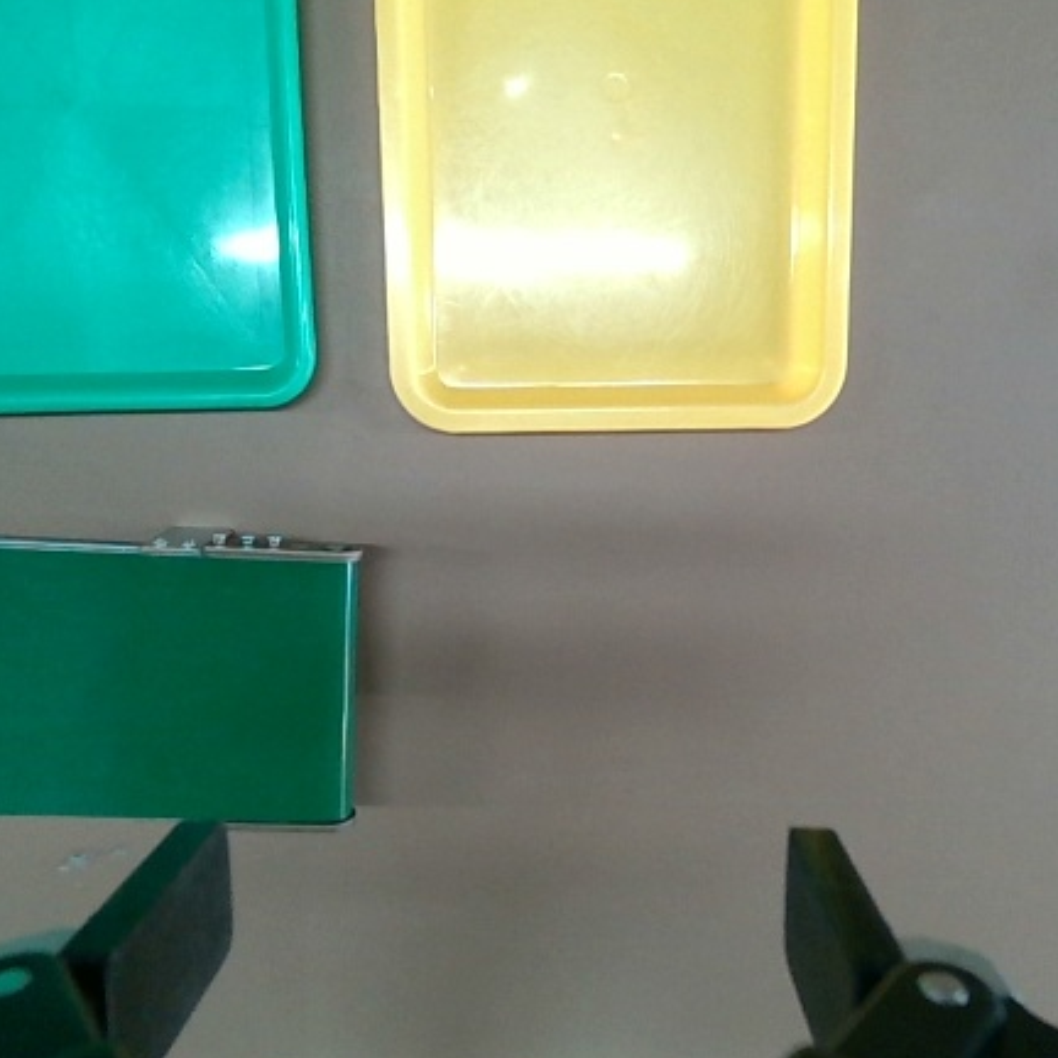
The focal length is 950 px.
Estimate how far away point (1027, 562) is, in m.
0.61
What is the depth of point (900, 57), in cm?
55.2
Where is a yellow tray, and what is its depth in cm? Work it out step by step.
Position in the image: (618, 91)
Opposite edges: (383, 172), (851, 172)
Apparent size = 851 - 383 = 468 px
Real size ≈ 26.4 cm
Depth = focal length * real size / apparent size = 950 * 26.4 / 468 = 53.6 cm
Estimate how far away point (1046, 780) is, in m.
0.63
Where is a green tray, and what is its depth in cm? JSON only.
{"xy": [60, 99], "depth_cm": 52.2}
